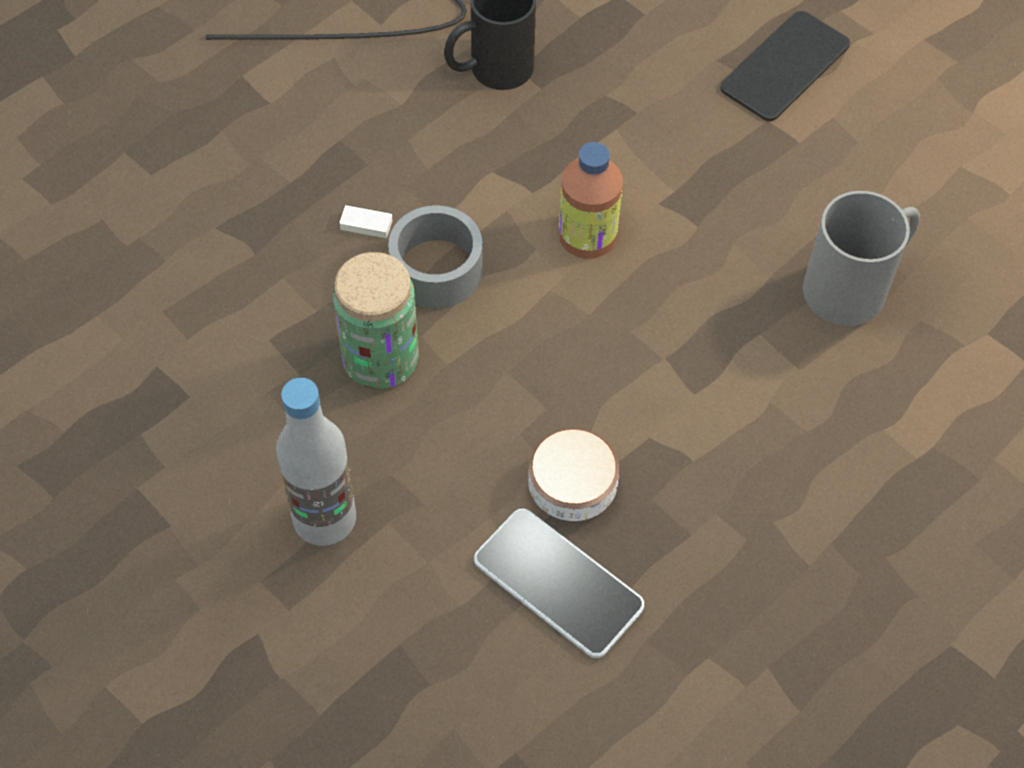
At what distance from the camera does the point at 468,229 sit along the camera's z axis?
1.688 m

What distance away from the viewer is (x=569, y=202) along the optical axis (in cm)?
166.1

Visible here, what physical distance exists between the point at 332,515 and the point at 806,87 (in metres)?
0.736

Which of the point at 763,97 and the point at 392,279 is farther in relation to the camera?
the point at 763,97

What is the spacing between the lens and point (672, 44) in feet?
6.157

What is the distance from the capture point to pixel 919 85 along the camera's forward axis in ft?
6.068

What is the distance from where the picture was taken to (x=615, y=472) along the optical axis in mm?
1563

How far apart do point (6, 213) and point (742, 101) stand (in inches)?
31.34

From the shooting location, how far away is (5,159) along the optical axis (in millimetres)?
1786

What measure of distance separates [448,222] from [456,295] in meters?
0.080

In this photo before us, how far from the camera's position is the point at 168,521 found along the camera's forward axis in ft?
5.152

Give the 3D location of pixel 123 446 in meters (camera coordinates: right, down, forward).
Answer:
(-0.375, 0.060, 1.611)

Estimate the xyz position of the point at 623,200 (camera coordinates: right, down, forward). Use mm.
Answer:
(118, -194, 1766)

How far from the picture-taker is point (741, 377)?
1.656m

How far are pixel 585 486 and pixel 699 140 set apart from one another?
1.508 ft

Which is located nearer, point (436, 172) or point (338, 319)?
point (338, 319)

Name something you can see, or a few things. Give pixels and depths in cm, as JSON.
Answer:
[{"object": "block", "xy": [366, 221], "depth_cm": 173.4}, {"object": "phone", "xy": [785, 65], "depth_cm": 185.2}]
